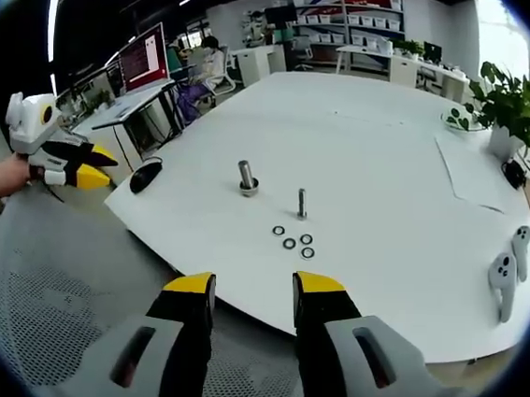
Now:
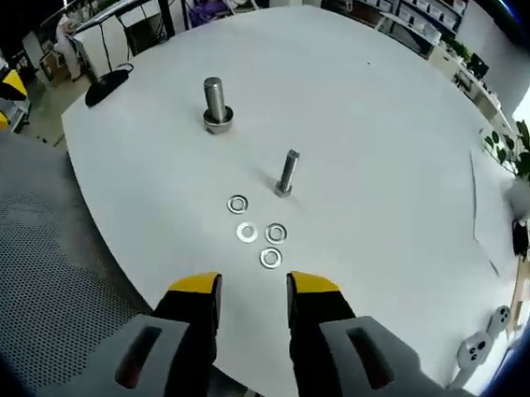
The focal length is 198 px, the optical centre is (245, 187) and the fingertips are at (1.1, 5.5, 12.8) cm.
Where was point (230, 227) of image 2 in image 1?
[278, 245]
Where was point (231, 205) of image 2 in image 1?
[274, 232]
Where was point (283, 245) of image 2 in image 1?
[313, 249]
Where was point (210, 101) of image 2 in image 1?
[244, 176]
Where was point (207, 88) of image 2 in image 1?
[241, 168]
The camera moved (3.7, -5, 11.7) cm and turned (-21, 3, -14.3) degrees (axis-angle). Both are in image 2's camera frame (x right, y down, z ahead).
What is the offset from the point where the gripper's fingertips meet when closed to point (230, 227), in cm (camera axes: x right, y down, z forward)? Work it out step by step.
In image 1: (278, 245)
Lens distortion: small
With the camera's turn undone = (278, 245) rotated by (21, -3, 14.3) degrees = (260, 176)
Parallax in y = 176 - 227 = -51 px
Pixels from centre = 176 - 187 = -11 px
Depth = (focal length * move down - pixels from centre * move ahead) / parallax = (198 * (-5) - (-11) * 11.7) / (-51) = (-990 - (-128.7)) / (-51) = -861.3 / (-51) = 16.9 cm
Right of the camera = (x - centre x) * depth / focal length = (230 - 245) * 16.9 / 198 = -1.3 cm
Down from the camera = (y - centre y) * depth / focal length = (227 - 187) * 16.9 / 198 = 3.4 cm
From the fingertips = (right, down, depth) - fingertips = (-1.3, 3.4, 16.9) - (1.1, 5.5, 12.8) = (-2.4, -2.1, 4.1) cm
If I closed now, would that point be between the fingertips? no
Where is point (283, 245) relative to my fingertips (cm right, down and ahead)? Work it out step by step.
In image 1: (313, 249)
Lens distortion: small
With the camera's turn undone = (313, 249) rotated by (21, -3, 14.3) degrees = (291, 187)
Parallax in y = 187 - 245 = -58 px
Pixels from centre = 187 - 187 = 0 px
Depth = (focal length * move down - pixels from centre * move ahead) / parallax = (198 * (-5) - 0 * 11.7) / (-58) = (-990 - 0) / (-58) = -990 / (-58) = 17.1 cm
Right of the camera ~ 3.4 cm
Down from the camera ~ 5.2 cm
From the fingertips = (right, down, depth) - fingertips = (3.4, 5.2, 17.1) - (1.1, 5.5, 12.8) = (2.3, -0.3, 4.3) cm
If I closed now, would that point be between the fingertips? no
